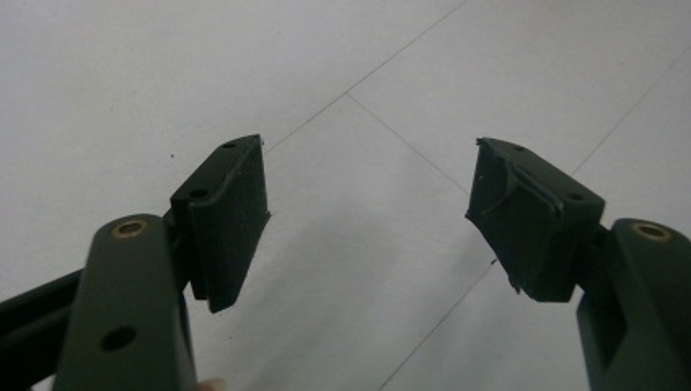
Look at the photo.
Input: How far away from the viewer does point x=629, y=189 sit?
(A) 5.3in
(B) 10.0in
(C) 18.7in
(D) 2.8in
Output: A
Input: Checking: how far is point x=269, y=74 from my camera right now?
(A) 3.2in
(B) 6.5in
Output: B
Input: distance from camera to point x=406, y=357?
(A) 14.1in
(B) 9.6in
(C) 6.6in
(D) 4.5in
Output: D
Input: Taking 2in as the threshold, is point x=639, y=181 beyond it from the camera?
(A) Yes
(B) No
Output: A
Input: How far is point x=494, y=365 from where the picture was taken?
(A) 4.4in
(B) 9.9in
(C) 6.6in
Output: A
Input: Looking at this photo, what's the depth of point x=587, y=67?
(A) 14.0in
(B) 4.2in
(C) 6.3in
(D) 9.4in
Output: C
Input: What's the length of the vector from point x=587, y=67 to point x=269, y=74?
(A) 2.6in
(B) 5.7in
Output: B
